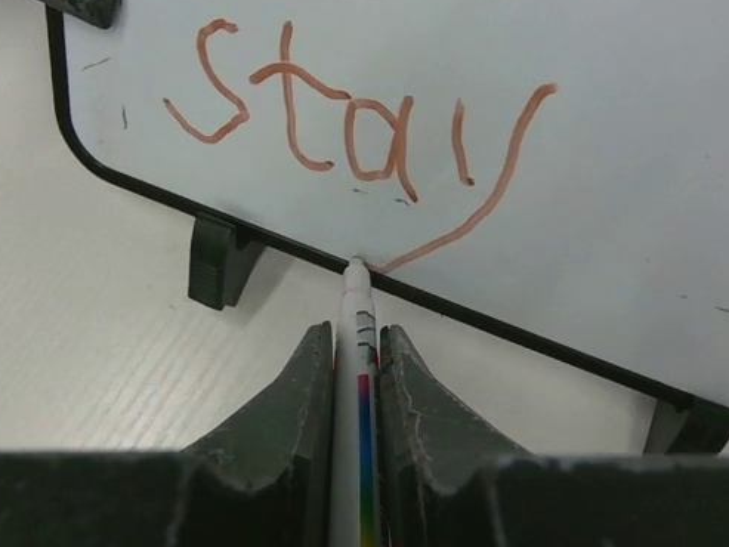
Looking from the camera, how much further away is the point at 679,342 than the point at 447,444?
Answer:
3.7 inches
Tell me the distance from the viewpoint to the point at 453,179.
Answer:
6.8 inches
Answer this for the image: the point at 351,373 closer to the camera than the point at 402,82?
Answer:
Yep
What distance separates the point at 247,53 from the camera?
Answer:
6.9 inches
